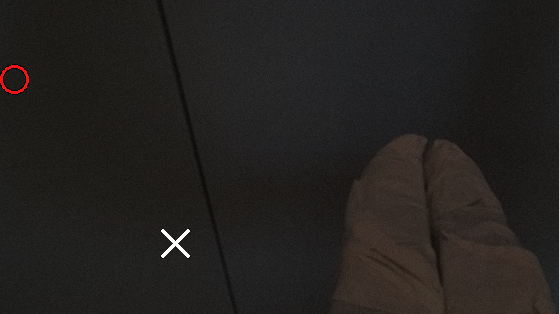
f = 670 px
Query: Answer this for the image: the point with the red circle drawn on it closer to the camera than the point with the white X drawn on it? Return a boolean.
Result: True
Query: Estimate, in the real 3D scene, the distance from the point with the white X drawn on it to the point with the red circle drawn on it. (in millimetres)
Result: 247 mm.
